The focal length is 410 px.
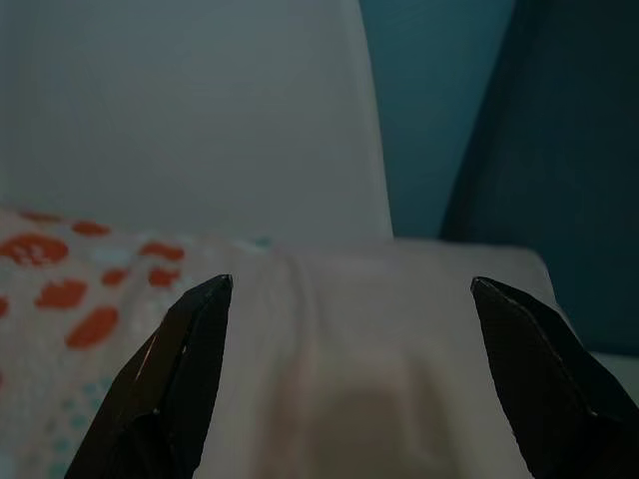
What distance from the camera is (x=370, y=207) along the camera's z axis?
37.7 centimetres

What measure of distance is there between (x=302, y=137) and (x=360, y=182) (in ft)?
0.221

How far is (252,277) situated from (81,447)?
8.91 inches

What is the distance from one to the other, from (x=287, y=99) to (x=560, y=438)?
0.299 m

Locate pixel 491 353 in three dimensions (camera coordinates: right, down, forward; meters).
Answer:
(0.043, 0.030, 0.101)

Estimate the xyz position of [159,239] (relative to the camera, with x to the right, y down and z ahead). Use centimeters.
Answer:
(-13.5, 0.3, 33.8)

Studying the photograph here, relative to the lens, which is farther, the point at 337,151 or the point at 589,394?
the point at 337,151

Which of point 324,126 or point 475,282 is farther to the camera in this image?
point 324,126

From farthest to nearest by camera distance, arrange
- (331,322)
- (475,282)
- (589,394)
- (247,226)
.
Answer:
(247,226), (331,322), (475,282), (589,394)

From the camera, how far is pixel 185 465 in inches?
2.94

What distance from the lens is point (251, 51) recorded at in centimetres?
31.3

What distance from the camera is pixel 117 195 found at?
0.338 m

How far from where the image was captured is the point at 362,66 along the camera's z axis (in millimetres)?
352

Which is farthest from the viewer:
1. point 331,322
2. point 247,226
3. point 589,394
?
point 247,226

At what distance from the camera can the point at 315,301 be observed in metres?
0.278

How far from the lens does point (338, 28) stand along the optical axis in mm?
304

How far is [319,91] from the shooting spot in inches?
12.67

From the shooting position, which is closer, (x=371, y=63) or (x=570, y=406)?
(x=570, y=406)

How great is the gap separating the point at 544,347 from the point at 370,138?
0.959 feet

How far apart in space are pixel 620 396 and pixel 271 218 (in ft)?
1.030

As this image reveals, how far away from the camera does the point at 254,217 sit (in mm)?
362

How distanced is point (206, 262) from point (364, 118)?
177 mm

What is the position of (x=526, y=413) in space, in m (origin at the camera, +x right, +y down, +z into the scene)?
(0.043, 0.037, 0.083)
